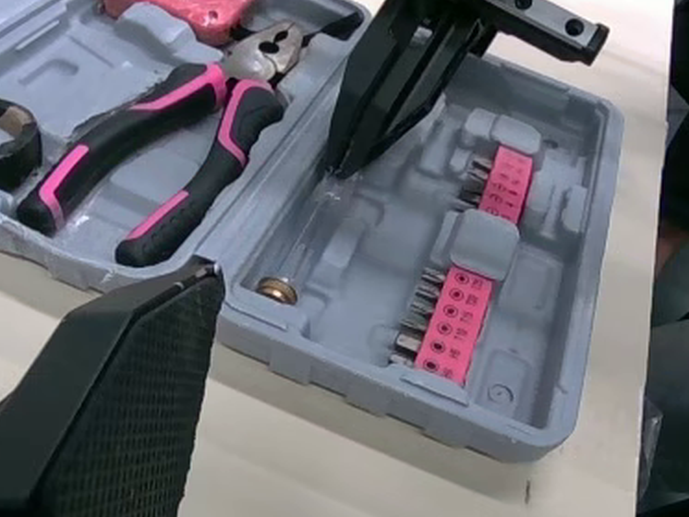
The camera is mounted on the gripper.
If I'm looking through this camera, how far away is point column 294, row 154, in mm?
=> Approximately 275 mm.
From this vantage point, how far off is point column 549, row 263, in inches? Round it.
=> 11 in.
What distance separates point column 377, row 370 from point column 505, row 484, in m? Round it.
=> Looks like 0.05 m.
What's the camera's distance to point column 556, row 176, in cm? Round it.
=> Maybe 31 cm.
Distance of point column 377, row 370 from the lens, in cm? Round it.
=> Somewhere near 21 cm.
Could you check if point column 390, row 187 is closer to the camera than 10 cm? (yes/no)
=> No
